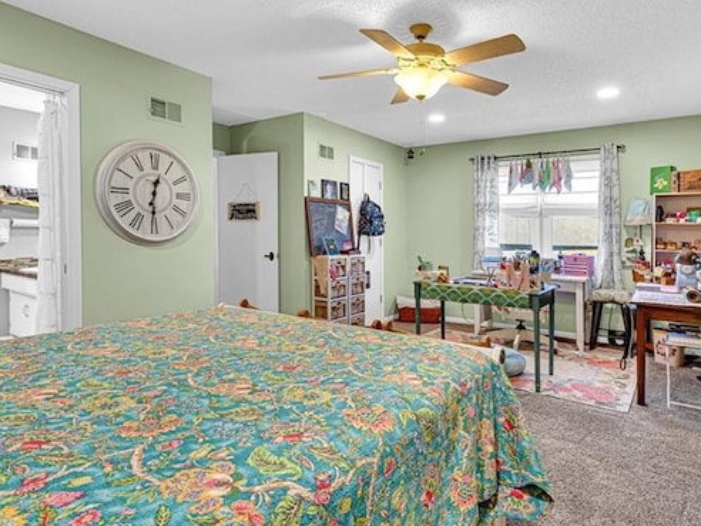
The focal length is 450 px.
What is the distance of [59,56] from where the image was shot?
280 centimetres

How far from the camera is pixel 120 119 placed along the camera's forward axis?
313 centimetres

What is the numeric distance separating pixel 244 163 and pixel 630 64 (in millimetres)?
3703

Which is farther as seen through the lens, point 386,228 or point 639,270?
point 386,228

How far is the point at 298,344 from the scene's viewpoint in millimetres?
1694

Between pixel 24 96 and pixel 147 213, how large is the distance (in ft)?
7.34

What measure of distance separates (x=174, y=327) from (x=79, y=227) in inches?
57.0

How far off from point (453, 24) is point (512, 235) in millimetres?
3647

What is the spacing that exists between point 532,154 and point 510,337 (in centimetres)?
233

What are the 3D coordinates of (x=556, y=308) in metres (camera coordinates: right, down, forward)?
(2.50, 0.55, 5.36)

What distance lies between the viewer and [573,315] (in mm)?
5291

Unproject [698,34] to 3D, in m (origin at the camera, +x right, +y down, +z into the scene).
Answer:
(2.21, -1.44, 2.74)

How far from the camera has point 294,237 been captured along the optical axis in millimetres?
4805

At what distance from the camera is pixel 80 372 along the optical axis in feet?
4.52

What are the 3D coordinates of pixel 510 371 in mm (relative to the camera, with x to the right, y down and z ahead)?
(1337, 898, 3702)

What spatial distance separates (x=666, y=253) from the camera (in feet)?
15.2

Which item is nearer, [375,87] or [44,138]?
[44,138]

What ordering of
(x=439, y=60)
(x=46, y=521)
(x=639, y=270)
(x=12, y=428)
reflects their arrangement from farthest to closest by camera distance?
(x=639, y=270) > (x=439, y=60) > (x=12, y=428) > (x=46, y=521)

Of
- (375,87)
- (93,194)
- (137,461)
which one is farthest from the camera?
(375,87)

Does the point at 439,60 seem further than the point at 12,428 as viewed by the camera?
Yes

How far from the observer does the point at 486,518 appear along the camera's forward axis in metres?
1.40

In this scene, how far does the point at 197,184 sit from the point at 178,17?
1.29 meters

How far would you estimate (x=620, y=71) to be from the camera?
3401mm
